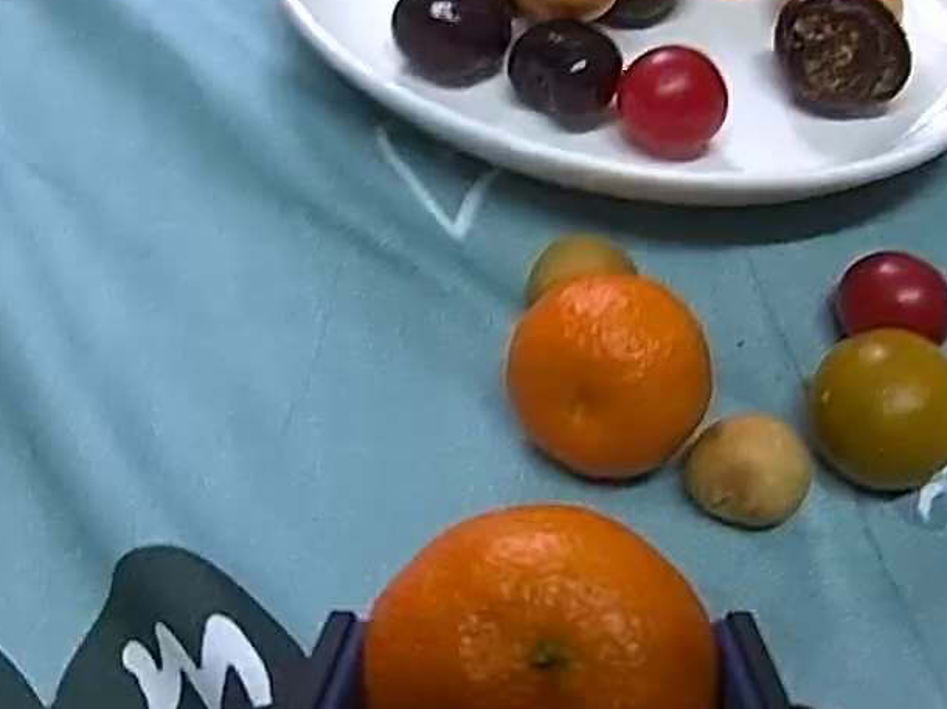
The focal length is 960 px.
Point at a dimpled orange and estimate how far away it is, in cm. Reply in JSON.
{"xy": [541, 680], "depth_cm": 9.9}
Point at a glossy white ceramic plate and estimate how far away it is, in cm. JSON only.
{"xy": [941, 137], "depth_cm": 24.6}
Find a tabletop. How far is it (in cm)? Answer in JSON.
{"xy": [41, 276], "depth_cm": 23.5}
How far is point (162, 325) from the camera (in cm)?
23.3
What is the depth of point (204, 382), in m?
0.226
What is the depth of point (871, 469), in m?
0.213
